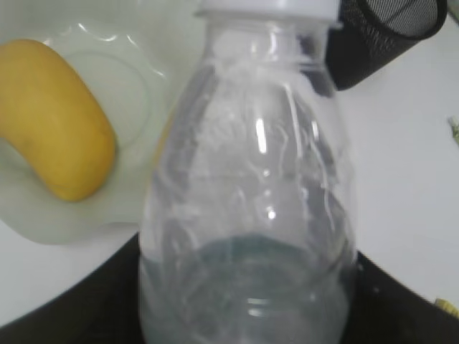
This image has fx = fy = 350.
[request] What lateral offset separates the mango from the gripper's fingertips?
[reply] It's 11.9 centimetres to the left.
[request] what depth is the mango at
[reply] Depth: 23.4 centimetres.
